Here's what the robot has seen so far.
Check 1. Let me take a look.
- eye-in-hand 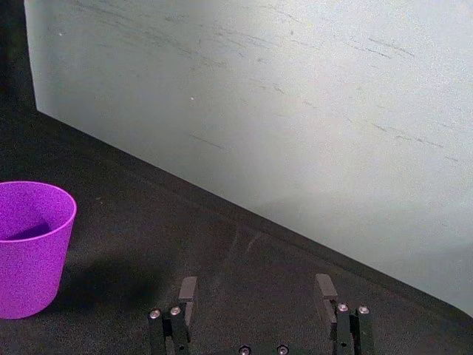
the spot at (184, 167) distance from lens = 81.2cm
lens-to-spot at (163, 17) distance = 67.8cm
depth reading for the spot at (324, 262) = 38.5cm
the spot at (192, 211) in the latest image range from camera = 39.4cm
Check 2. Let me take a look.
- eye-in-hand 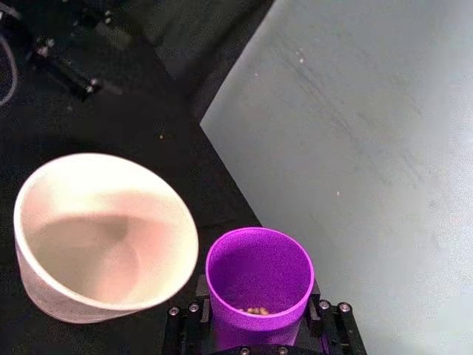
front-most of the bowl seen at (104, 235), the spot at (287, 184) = the bowl seen at (104, 235)
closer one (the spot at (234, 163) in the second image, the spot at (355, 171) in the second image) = the spot at (355, 171) in the second image
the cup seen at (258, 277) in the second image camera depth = 16.5cm
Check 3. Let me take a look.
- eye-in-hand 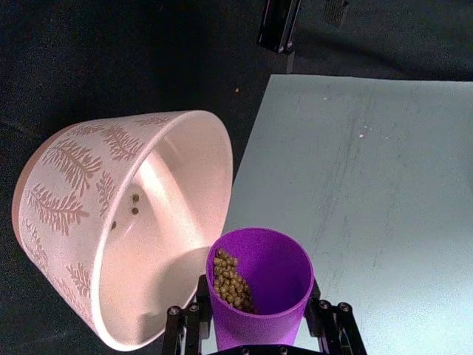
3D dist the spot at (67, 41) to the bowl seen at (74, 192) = 9.4cm
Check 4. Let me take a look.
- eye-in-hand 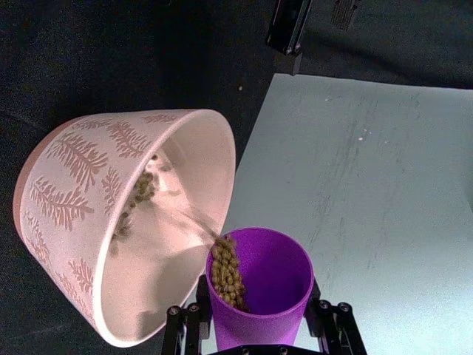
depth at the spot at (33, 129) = 15.2cm
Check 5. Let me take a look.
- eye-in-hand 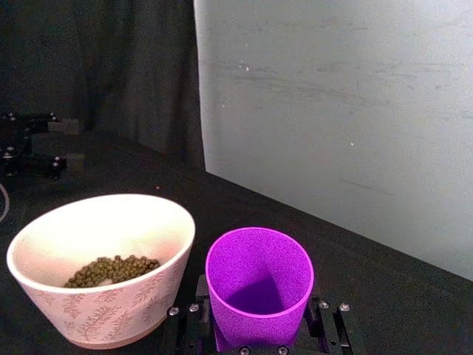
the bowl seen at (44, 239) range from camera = 24.1cm
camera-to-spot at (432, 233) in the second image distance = 58.0cm
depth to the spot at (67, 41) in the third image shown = 16.2cm
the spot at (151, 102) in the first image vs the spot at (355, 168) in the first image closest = the spot at (355, 168) in the first image
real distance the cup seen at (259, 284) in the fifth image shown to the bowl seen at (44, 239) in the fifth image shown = 18.9cm
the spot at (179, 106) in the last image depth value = 88.6cm
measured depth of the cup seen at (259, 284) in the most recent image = 16.5cm
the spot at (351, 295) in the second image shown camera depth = 68.5cm
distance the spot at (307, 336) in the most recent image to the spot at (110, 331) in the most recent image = 16.1cm
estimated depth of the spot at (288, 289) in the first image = 34.0cm
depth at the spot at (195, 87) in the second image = 84.7cm
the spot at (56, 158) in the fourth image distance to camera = 14.1cm
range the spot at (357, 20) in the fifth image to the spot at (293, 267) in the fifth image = 62.0cm
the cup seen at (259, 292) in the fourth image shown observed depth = 16.7cm
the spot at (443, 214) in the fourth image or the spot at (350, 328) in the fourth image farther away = the spot at (443, 214) in the fourth image
